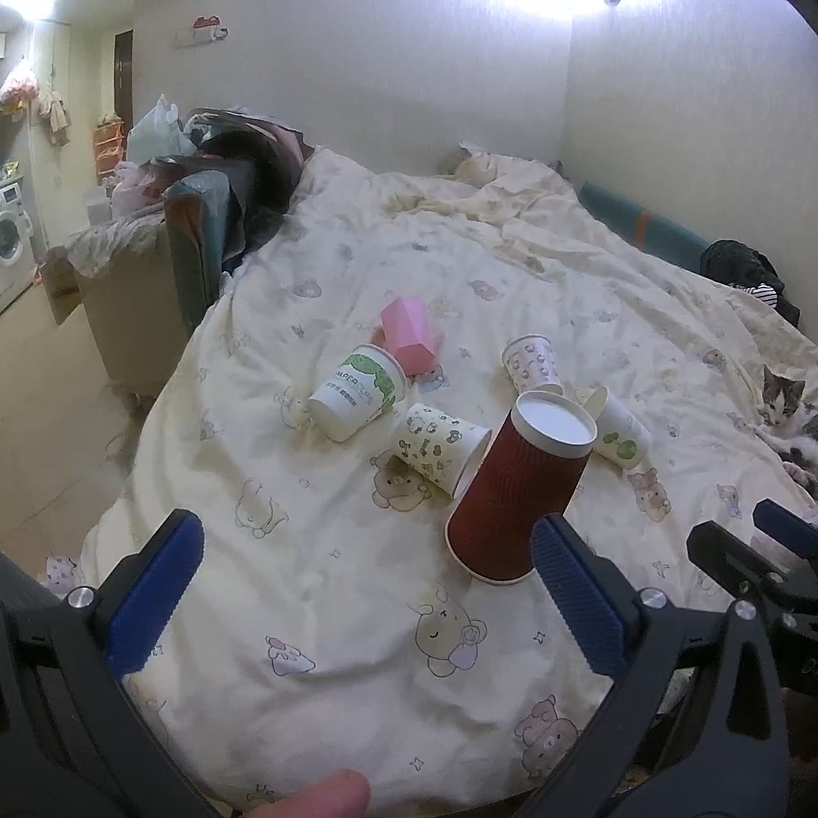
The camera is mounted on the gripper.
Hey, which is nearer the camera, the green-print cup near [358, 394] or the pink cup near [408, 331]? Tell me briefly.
Should be the green-print cup.
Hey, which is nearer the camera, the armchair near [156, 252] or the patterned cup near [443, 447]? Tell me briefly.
Should be the patterned cup.
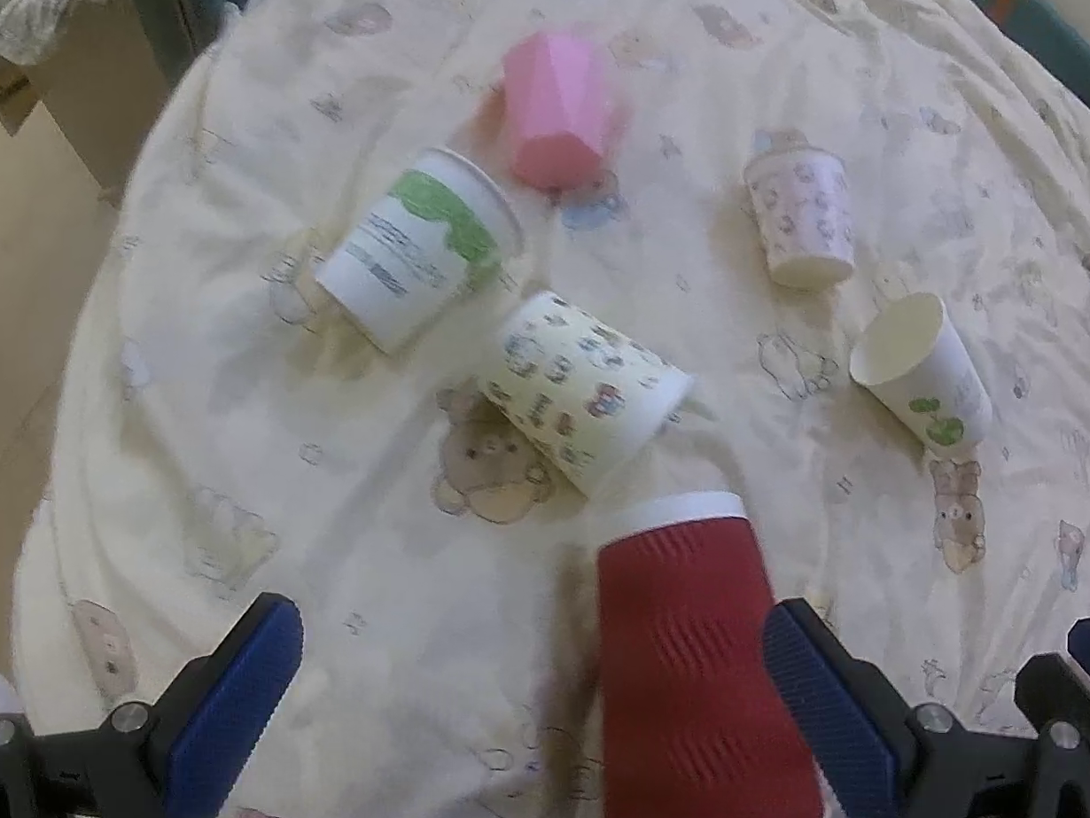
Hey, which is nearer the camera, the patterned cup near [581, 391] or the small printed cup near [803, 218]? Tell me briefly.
Should be the patterned cup.
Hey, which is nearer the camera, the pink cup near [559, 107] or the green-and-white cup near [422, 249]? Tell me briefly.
Should be the green-and-white cup.
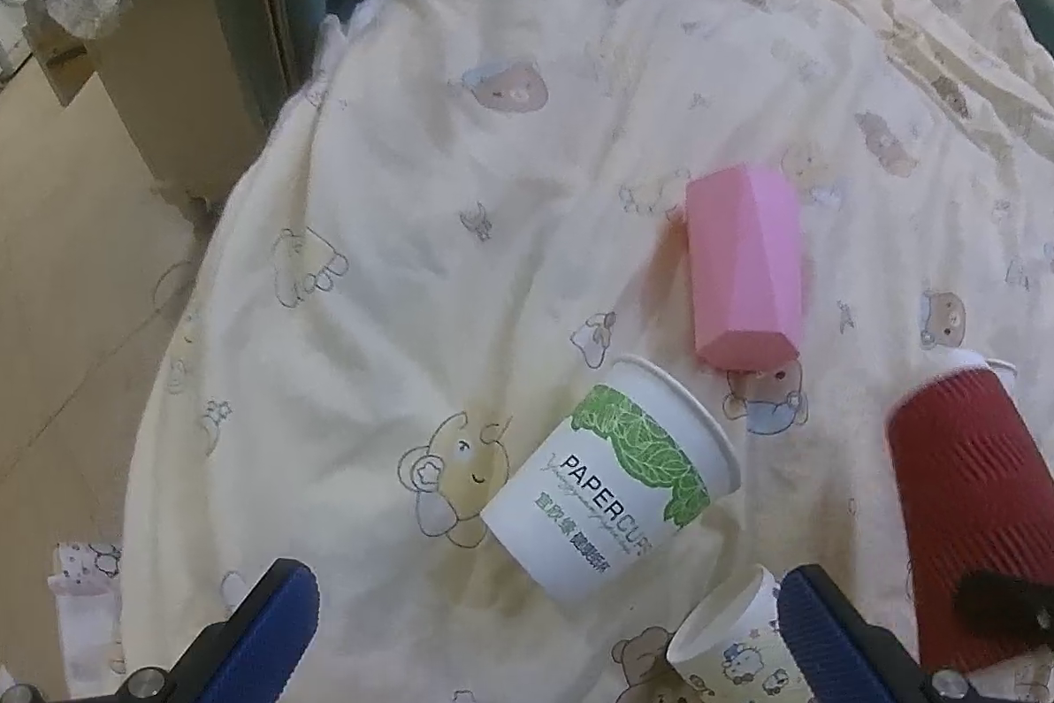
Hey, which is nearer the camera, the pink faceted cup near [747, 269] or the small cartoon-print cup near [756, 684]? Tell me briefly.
Should be the small cartoon-print cup.
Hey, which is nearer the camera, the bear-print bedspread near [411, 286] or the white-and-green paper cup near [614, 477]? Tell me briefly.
Should be the white-and-green paper cup.
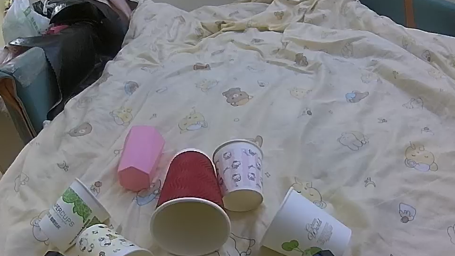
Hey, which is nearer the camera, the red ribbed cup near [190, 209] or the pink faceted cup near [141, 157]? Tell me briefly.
Should be the red ribbed cup.
